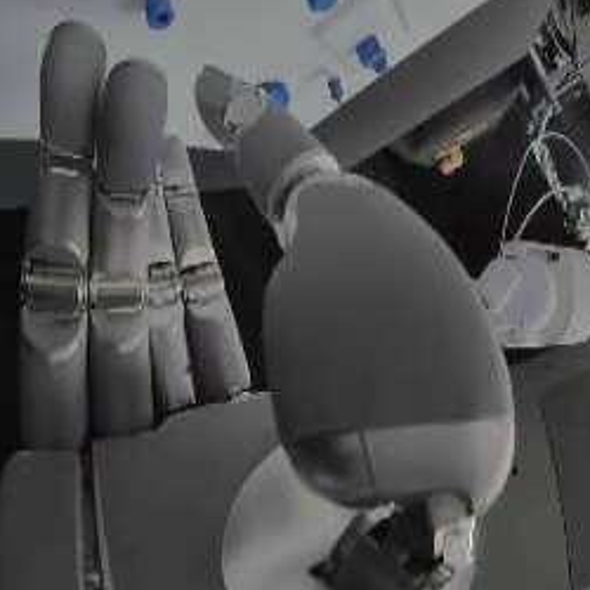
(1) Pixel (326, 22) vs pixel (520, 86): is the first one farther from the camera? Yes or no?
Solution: No
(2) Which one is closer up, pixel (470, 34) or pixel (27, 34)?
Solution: pixel (27, 34)
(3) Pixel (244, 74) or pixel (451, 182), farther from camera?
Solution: pixel (451, 182)
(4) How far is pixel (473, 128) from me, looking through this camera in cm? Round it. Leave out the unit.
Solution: 138
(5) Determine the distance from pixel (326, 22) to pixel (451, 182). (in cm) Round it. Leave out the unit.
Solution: 323
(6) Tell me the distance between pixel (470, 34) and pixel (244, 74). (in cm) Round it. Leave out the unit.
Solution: 34
